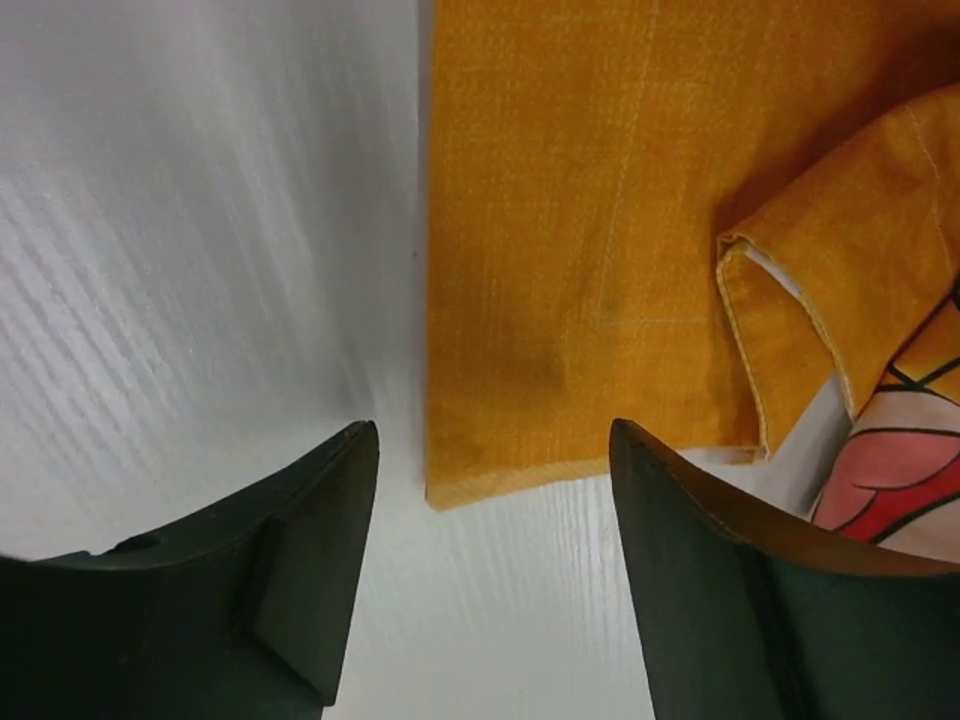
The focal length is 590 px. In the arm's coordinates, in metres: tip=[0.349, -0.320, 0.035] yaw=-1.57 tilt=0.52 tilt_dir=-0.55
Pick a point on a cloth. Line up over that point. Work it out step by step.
Cloth: pixel (645, 158)
Spot straight below the gripper: (479, 413)
Offset right in the image ≈ 0.042 m
Offset up in the image ≈ 0.064 m
Image right, in the arm's axes = (cos(yaw), sin(yaw)) = (cos(-1.57), sin(-1.57)) = (0.001, -1.000)
Image up, in the arm's axes = (-sin(yaw), cos(yaw)) = (1.000, 0.001)
Move = offset right × image right + offset up × image up = 0.042 × (0.001, -1.000) + 0.064 × (1.000, 0.001) = (0.064, -0.042) m
New position = tip + move = (0.349, -0.320) + (0.064, -0.042) = (0.413, -0.362) m
Distance to move = √(0.064² + (-0.042)²) = 0.077 m
Already lined up (within 0.02 m)? 0.077 ≥ 0.02, so no
